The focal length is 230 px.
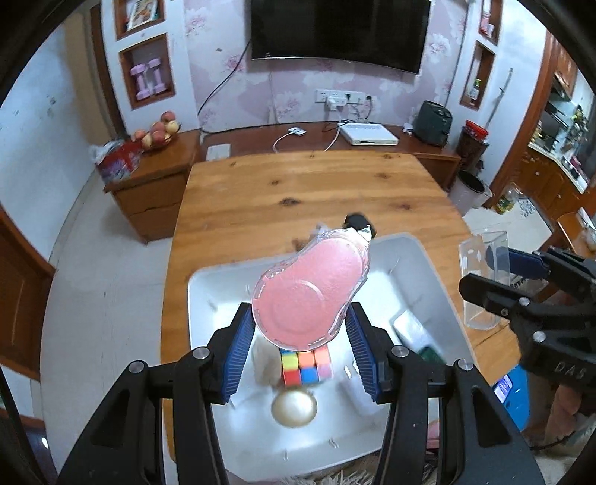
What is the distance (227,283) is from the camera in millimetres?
282

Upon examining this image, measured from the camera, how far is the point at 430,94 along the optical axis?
4.018ft

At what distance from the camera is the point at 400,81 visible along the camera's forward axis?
1143mm

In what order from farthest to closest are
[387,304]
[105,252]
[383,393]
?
[105,252] > [387,304] > [383,393]

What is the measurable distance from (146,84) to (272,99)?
77.4cm

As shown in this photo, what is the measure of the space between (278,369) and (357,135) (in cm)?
127.0

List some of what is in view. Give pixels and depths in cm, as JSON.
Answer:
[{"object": "sideboard", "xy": [313, 143], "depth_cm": 116.2}, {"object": "wooden table", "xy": [309, 187], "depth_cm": 48.8}, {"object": "white bin", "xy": [421, 257], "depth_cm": 29.3}, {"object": "pale ball", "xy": [294, 409], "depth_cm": 22.9}, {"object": "cup", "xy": [478, 311], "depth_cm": 11.1}, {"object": "colour cube", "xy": [306, 366], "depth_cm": 22.9}]

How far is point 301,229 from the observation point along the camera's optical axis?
41.5 cm

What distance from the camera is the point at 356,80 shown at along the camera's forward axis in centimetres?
112.6

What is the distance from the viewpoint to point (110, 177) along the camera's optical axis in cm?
75.0

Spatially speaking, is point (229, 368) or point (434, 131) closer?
point (229, 368)

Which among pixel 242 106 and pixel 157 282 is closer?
pixel 157 282

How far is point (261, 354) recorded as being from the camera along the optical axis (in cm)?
23.8

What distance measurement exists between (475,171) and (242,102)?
1.844m

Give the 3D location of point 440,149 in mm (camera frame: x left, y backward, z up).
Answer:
(-1021, -1307, 725)

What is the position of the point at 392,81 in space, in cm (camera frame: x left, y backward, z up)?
(-62.9, -114.1, 112.6)

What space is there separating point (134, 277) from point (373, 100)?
1867 millimetres

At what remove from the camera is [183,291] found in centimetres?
33.1
